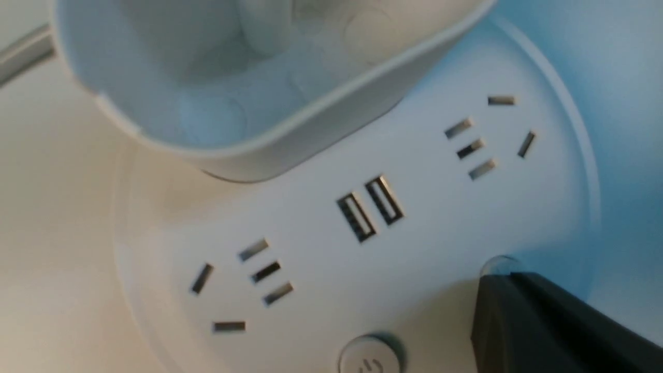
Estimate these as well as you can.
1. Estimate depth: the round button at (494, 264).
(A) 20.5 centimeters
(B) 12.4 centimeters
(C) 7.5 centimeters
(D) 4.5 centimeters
B
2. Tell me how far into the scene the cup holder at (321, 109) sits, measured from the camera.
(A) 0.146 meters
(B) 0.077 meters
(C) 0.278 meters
B
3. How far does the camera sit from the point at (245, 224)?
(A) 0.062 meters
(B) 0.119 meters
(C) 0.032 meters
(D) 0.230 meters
B
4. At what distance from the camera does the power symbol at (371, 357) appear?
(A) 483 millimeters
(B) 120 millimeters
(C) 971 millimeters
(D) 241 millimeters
B
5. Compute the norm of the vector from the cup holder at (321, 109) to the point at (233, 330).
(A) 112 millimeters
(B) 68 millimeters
B
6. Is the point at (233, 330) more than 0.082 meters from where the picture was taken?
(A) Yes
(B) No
A
